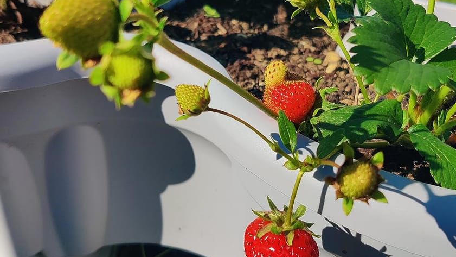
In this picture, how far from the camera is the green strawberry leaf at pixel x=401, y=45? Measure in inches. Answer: roughly 13.8 in
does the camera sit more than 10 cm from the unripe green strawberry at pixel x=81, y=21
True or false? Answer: true
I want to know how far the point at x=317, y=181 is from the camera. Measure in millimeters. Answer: roughly 338 mm
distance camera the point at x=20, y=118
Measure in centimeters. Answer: roughly 41.4 cm
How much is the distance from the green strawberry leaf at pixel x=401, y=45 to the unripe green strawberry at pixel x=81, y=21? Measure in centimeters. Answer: roughly 13.8 cm
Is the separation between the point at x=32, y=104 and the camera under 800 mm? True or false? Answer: true
